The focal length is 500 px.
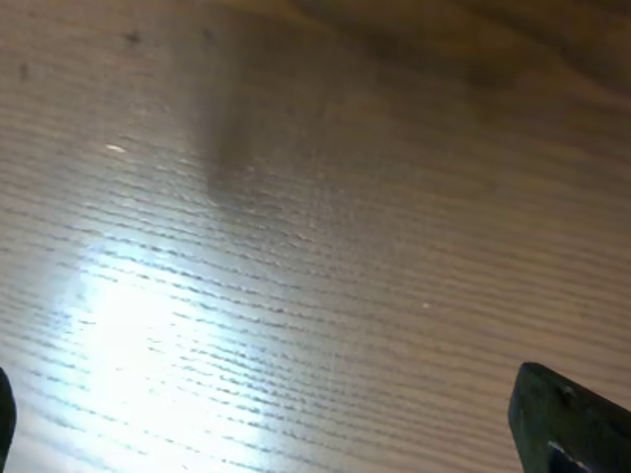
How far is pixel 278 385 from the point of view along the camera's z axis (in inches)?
7.13

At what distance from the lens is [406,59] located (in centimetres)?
16.0

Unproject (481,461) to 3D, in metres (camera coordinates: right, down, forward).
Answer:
(0.060, 0.082, 0.193)

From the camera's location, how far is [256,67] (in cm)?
15.7

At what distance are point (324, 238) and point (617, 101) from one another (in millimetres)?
100

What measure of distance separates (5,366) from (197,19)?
0.141m

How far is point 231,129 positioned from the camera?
6.31 inches

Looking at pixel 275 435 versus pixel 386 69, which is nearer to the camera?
pixel 386 69

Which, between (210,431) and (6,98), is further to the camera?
(210,431)

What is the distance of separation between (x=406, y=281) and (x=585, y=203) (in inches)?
2.44

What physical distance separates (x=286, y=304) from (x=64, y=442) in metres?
0.101

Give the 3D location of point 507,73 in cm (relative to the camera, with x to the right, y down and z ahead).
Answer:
(5.9, -5.1, 16.3)

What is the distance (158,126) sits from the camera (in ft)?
0.520

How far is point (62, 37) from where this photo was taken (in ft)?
0.492

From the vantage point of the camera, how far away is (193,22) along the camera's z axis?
6.00 inches

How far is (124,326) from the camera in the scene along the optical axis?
0.172 m

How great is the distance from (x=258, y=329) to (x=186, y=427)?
47mm

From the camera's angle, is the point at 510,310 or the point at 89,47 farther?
the point at 510,310

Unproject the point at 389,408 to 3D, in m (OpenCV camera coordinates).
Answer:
(0.026, 0.062, 0.186)

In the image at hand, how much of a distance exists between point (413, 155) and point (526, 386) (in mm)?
88

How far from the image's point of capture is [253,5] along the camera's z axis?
0.153 metres
